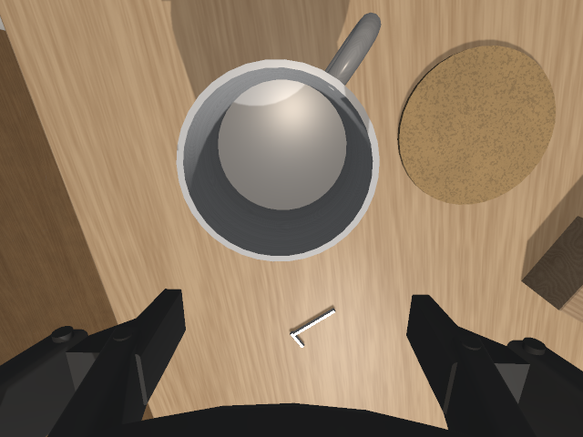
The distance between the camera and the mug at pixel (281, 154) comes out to 0.220m.
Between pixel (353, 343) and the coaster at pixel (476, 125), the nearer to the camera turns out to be the coaster at pixel (476, 125).
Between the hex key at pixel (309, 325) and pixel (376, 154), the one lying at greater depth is the hex key at pixel (309, 325).
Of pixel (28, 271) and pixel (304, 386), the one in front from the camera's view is pixel (304, 386).
